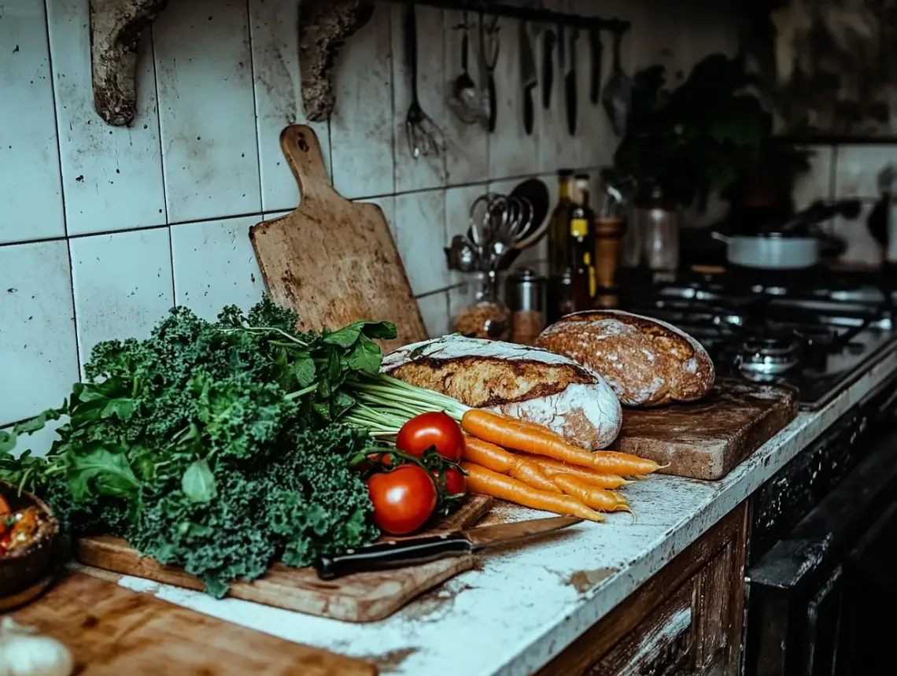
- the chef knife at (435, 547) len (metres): 0.25
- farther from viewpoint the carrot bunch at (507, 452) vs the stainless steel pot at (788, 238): stainless steel pot
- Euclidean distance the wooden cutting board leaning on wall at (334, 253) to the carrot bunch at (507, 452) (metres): 0.43
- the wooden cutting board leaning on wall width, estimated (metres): 0.17
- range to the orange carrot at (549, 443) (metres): 1.54
